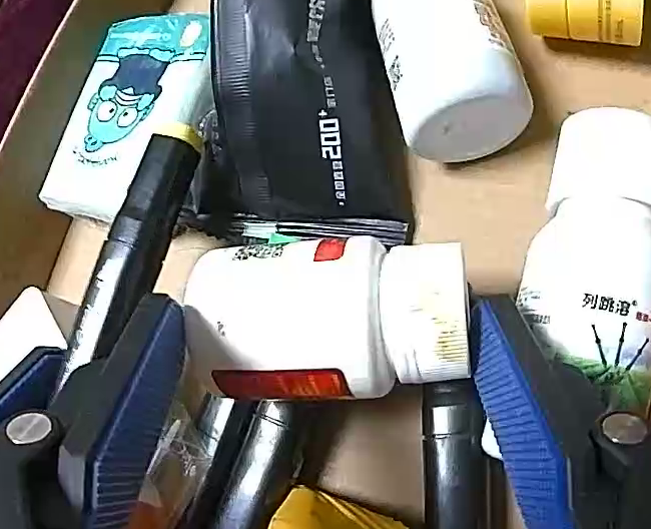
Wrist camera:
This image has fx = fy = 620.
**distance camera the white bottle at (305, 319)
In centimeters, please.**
Around 12.1 cm.

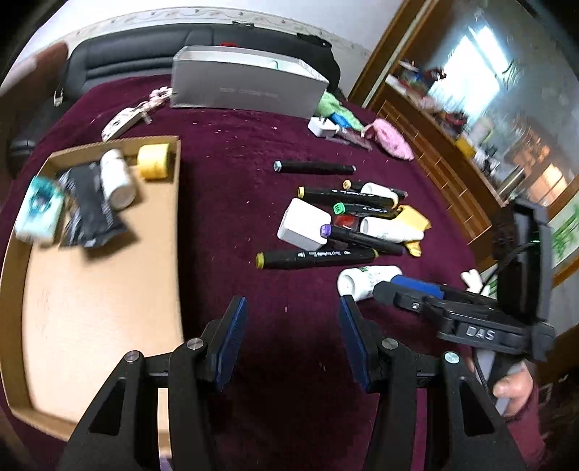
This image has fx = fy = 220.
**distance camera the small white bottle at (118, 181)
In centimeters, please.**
Around 16.2 cm.

